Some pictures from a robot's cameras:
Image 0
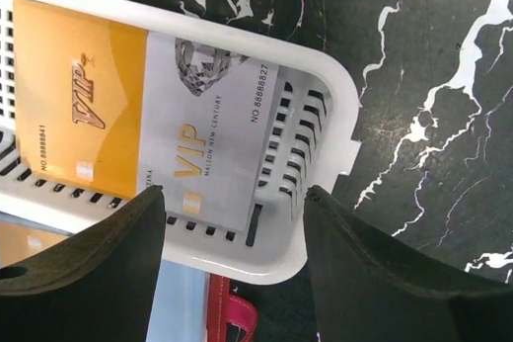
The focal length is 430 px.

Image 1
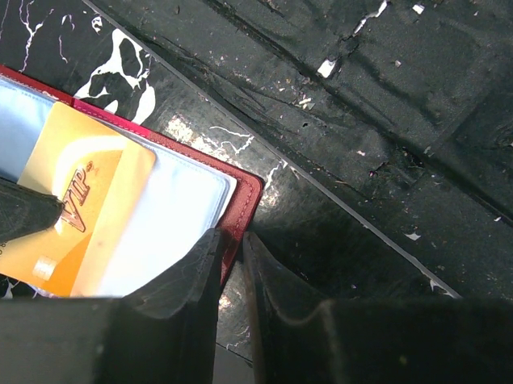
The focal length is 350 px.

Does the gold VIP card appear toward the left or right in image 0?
Left.

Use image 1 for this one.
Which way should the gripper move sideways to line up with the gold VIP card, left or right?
Left.

